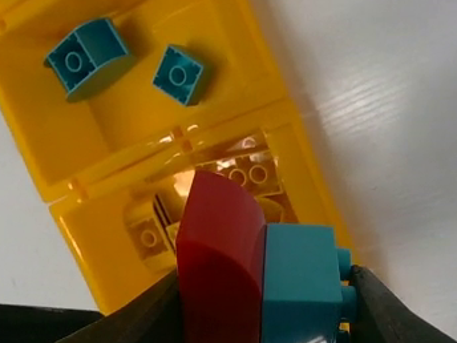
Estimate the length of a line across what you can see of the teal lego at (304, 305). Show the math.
Real span ≈ 1.9 cm
Endpoints: (262, 304), (343, 307)
Span in the image = sqrt((343 - 262)^2 + (307 - 304)^2) = 81 px
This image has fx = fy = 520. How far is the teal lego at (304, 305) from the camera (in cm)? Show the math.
Distance = focal length * real span / span in the image = 520 * 1.9 / 81 = 12.2 cm
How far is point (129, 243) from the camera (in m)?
0.407
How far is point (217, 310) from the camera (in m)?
0.123
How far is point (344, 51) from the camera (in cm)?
35.0
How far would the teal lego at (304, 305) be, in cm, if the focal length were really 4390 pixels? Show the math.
Distance = focal length * real span / span in the image = 4390 * 1.9 / 81 = 103.0 cm
